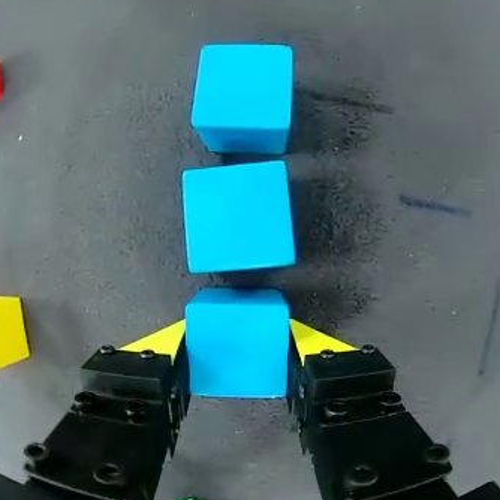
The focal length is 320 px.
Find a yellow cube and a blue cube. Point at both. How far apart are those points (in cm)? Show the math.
Yellow cube: at (5, 348), depth ≈ 10.0 cm
Blue cube: at (244, 81), depth ≈ 9.1 cm
Offset in the image plane ≈ 14.7 cm
Depth offset = 10.0 − 9.1 = 0.9 cm
Straight-line distance = √(offset in the image plane² + depth offset²) = √(14.7² + 0.9²) = 14.7 cm
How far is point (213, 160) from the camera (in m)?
0.120
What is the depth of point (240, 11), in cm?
12.8
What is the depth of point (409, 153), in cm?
11.5
